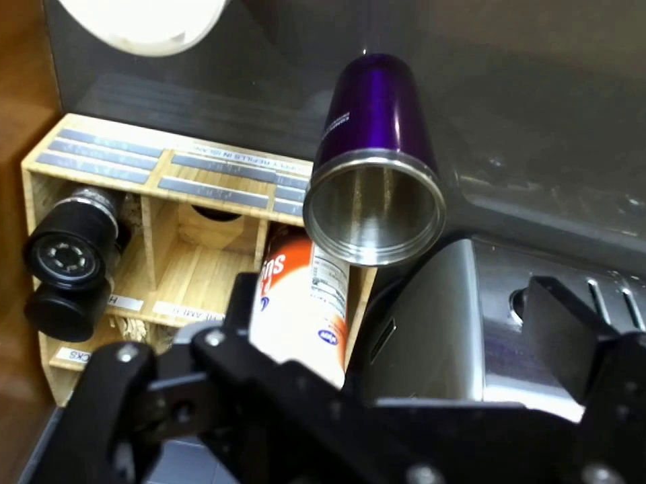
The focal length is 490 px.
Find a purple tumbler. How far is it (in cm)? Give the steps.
Location: (377, 107)
Opposite edges: (311, 174), (431, 148)
Size in the image = sqrt((431 - 311)^2 + (174 - 148)^2) = 123 px
Physical size: about 7.4 cm
Distance from the camera = focal length * physical size / size in the image = 490 * 7.4 / 123 = 29.5 cm
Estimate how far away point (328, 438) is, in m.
0.079
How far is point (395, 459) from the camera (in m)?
0.072
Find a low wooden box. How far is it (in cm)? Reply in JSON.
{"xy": [201, 275], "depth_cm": 50.3}
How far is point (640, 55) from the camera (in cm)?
36.1
